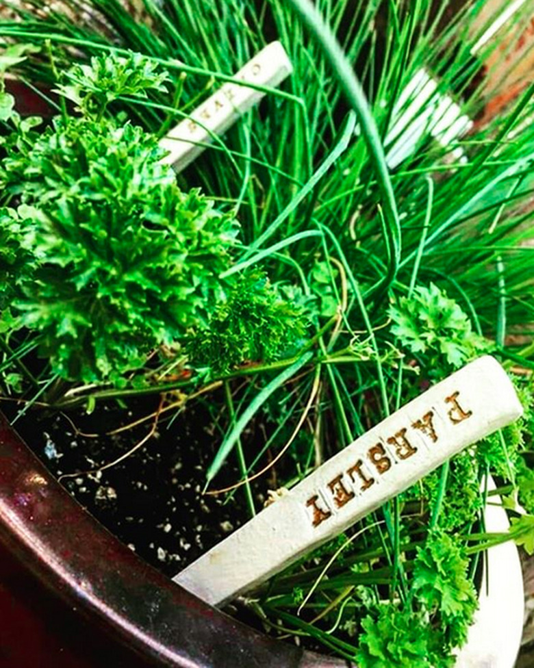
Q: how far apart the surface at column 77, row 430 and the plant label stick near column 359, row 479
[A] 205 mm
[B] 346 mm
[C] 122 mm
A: C
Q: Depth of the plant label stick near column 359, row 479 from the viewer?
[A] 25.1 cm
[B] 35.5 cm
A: B
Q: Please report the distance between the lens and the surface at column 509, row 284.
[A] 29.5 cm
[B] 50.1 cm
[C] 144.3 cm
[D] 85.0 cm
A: B
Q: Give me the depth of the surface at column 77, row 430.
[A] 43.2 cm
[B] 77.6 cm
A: A
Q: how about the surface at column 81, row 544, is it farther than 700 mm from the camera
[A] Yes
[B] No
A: B
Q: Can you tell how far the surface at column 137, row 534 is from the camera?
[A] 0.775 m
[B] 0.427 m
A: B
